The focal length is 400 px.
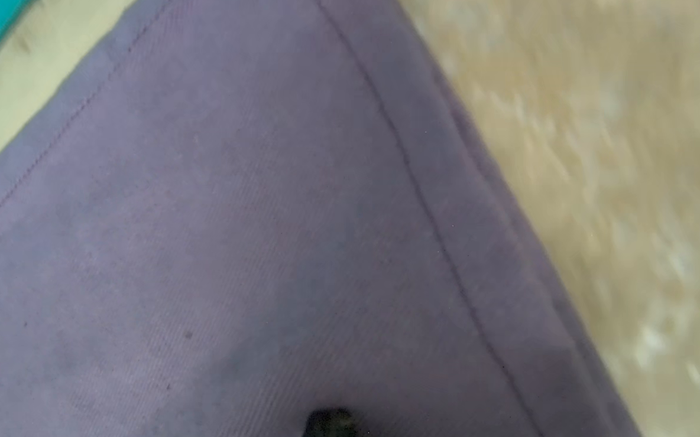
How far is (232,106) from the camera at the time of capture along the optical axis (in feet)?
0.342

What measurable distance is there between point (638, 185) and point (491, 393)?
0.049 metres

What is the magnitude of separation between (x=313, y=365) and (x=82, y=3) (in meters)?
0.129

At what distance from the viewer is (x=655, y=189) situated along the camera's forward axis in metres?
0.080

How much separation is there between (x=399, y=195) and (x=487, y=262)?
23mm

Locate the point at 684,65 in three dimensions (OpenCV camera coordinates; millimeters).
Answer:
(63, -27, 78)

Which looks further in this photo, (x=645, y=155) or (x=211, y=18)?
(x=211, y=18)

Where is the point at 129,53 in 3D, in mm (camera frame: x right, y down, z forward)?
(-66, -46, 115)

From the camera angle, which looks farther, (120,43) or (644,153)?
(120,43)

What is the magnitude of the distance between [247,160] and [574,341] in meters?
0.083

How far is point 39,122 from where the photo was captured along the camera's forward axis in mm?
129

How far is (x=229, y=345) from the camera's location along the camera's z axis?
105mm

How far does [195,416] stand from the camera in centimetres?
10.8

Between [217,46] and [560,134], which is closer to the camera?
[560,134]

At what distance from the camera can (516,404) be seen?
86 millimetres

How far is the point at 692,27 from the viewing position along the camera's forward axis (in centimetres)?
7.8

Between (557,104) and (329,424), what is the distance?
8.0 centimetres

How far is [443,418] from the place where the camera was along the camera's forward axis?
8.9 cm

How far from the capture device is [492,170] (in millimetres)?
88

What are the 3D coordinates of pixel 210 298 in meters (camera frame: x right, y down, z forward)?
(-0.038, 0.020, 0.107)

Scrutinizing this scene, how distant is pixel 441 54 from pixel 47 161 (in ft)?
0.420
